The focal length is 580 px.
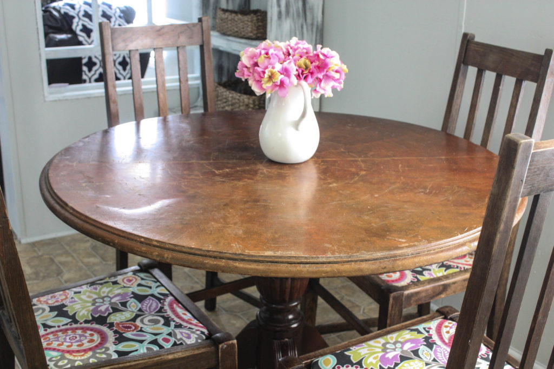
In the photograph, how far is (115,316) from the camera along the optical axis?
143cm

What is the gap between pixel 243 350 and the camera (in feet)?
6.40

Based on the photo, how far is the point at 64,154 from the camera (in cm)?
168

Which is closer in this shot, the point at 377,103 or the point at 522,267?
the point at 522,267

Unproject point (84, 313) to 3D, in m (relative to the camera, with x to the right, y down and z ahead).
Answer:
(-0.48, 0.32, 1.44)

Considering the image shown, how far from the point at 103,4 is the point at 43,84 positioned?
54cm

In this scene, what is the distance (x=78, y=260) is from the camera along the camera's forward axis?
2.84 metres

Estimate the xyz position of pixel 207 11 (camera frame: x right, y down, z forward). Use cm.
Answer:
(-41, -103, 342)

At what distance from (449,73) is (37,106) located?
1.96m

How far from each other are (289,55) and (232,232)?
58 centimetres

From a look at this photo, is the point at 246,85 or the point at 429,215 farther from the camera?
the point at 246,85

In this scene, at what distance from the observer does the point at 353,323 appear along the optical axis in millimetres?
1910

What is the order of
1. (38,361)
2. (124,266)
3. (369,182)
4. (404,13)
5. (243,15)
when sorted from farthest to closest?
(243,15) > (404,13) > (124,266) > (369,182) > (38,361)

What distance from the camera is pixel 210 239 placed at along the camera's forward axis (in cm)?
118

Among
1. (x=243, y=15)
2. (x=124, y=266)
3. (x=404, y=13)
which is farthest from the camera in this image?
(x=243, y=15)

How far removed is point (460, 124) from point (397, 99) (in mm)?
386

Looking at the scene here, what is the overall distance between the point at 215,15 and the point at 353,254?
8.60 ft

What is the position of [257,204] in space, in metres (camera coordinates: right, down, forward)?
(-0.05, 0.05, 1.36)

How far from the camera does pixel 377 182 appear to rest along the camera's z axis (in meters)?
1.52

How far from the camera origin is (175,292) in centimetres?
155

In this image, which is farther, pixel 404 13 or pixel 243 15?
pixel 243 15

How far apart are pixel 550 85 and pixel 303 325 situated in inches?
44.3

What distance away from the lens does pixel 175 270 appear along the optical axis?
2.83 meters
